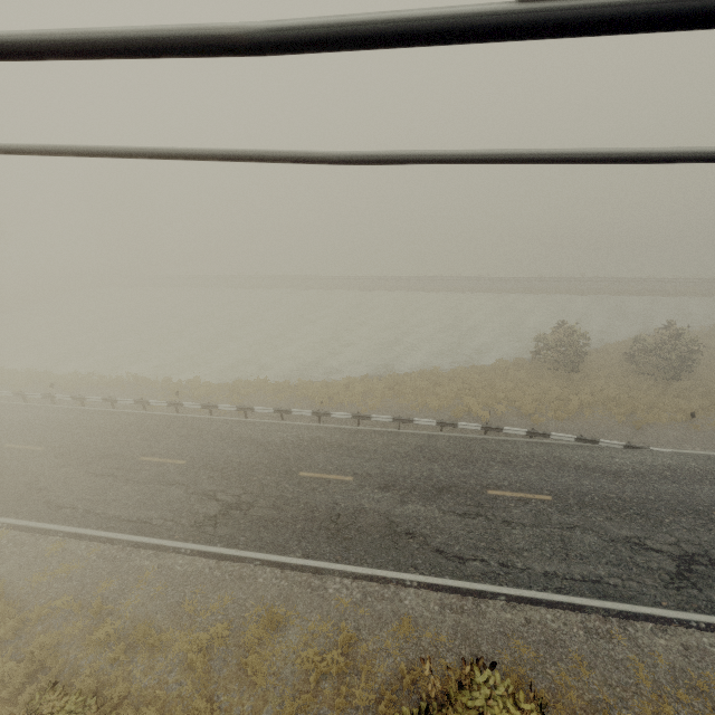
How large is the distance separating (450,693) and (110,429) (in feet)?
61.4

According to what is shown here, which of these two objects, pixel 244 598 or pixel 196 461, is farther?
pixel 196 461

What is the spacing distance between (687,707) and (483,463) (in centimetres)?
802

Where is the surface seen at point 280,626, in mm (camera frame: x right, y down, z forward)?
(-2057, 7222, 9609)

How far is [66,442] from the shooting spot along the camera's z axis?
17172 mm

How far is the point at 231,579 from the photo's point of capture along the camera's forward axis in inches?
433

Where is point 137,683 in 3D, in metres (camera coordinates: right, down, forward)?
(-5.37, 7.97, 8.75)

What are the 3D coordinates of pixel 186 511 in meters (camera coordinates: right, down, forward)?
(-6.33, 5.67, 13.20)

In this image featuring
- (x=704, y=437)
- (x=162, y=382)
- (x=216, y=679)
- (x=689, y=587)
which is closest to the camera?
(x=216, y=679)

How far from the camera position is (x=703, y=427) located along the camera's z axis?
55.7 feet

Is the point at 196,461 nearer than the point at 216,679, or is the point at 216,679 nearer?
the point at 216,679

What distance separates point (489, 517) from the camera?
40.7ft

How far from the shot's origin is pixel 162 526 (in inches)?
498

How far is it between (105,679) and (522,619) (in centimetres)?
1076

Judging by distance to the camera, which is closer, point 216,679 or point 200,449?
point 216,679

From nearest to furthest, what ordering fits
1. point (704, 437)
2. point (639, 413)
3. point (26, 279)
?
point (704, 437), point (639, 413), point (26, 279)

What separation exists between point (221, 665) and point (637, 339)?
2612 cm

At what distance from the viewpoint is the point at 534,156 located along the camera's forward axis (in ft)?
6.73

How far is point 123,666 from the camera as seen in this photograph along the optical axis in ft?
29.7
